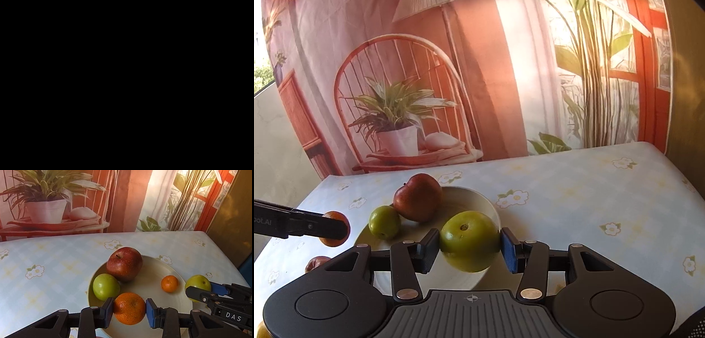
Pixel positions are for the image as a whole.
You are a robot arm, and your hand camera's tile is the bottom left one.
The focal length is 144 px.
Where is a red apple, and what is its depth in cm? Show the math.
Location: (125, 264)
Opposite edges: (111, 254), (138, 273)
Size in the image = √((138 − 111)² + (273 − 254)²) = 33 px
True size ≈ 6.0 cm
Depth = focal length × true size ÷ size in the image = 144 × 6.0 ÷ 33 = 26.2 cm
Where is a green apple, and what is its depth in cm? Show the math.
Location: (106, 287)
Opposite edges: (93, 292), (118, 281)
Size in the image = √((118 − 93)² + (292 − 281)²) = 27 px
True size ≈ 4.4 cm
Depth = focal length × true size ÷ size in the image = 144 × 4.4 ÷ 27 = 23.5 cm
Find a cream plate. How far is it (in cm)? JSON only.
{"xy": [151, 271], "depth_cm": 30.9}
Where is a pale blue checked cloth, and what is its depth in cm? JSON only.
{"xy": [35, 271], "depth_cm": 26.0}
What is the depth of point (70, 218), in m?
0.415
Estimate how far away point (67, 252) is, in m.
0.315
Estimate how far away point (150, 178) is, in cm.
39.2
